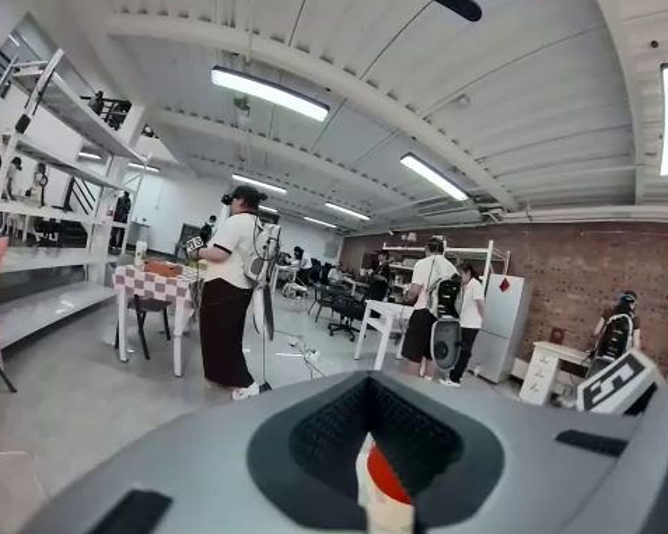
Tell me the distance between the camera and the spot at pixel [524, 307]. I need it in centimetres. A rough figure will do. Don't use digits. Two hundred three centimetres
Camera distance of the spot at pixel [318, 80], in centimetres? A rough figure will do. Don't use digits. One hundred forty-three centimetres
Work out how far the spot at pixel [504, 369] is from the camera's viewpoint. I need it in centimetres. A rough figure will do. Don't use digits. Two hundred centimetres
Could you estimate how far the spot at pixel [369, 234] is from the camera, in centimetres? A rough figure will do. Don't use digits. Five hundred six centimetres
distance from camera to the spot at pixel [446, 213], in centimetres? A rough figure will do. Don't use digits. Three hundred forty-one centimetres
